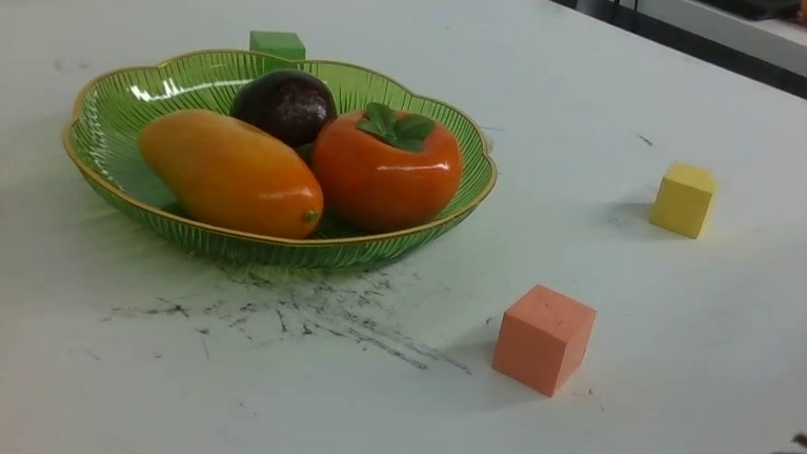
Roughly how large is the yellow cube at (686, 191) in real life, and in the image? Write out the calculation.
True size ≈ 4.8 cm
Endpoints: (673, 230), (695, 167)
Size in pixels = sqrt((695 - 673)^2 + (230 - 167)^2) = 67 px
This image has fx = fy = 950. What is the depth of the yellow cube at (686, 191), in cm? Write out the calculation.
Depth = focal length * true size / size in pixels = 950 * 4.8 / 67 = 68.1 cm
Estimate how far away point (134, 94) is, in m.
0.603
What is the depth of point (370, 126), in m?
0.538
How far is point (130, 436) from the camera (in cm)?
39.5
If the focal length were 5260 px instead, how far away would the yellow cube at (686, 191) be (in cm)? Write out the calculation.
Depth = focal length * true size / size in pixels = 5260 * 4.8 / 67 = 376.8 cm
